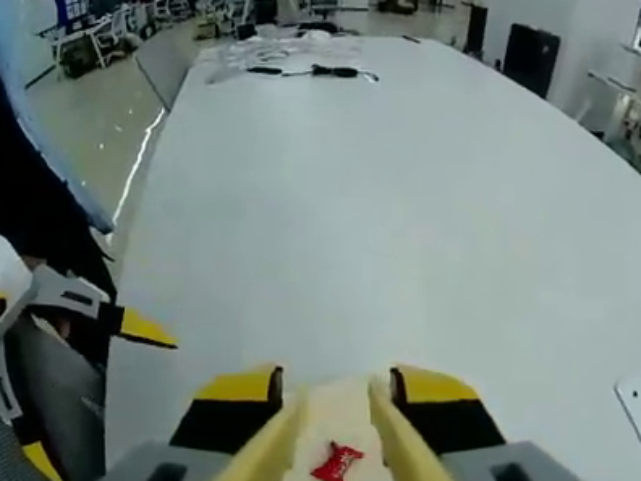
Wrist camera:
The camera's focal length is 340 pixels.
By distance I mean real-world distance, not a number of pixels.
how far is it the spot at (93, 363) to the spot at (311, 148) Approximately 522 mm.
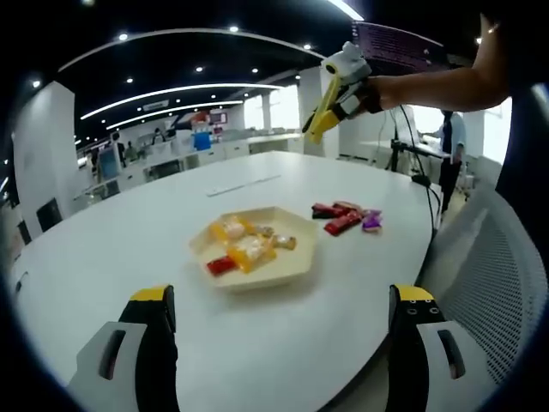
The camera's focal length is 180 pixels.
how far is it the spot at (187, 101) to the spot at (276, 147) Approximately 4606 mm.
